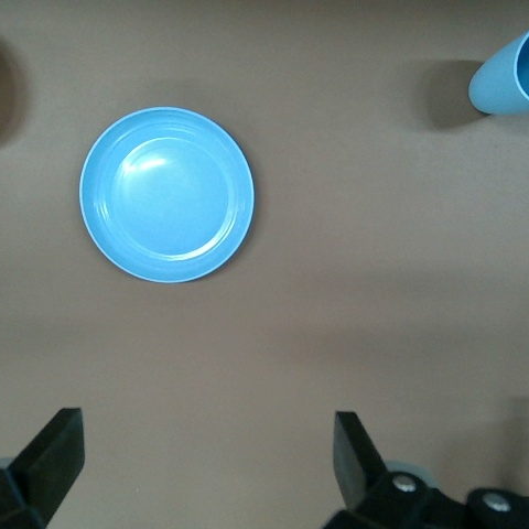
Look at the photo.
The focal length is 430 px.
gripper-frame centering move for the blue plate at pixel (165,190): 7.4 centimeters left, 10.9 centimeters up
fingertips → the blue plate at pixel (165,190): 37.7 centimeters
